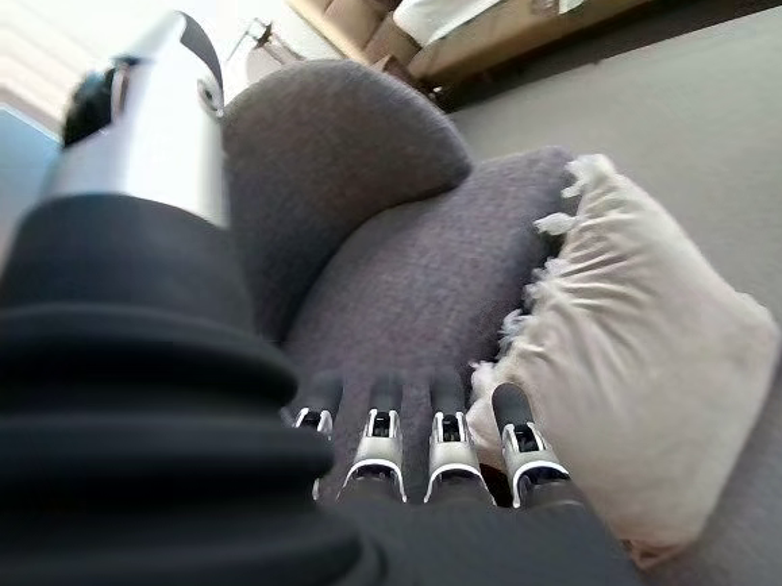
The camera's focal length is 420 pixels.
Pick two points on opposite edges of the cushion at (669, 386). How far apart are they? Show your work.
True size ≈ 32.9 cm
Endpoints: (532, 313), (750, 429)
Size in pixels = √((750 - 532)² + (429 - 313)²) = 247 px
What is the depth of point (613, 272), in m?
0.513
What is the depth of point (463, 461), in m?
0.114
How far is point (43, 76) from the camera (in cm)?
150.6
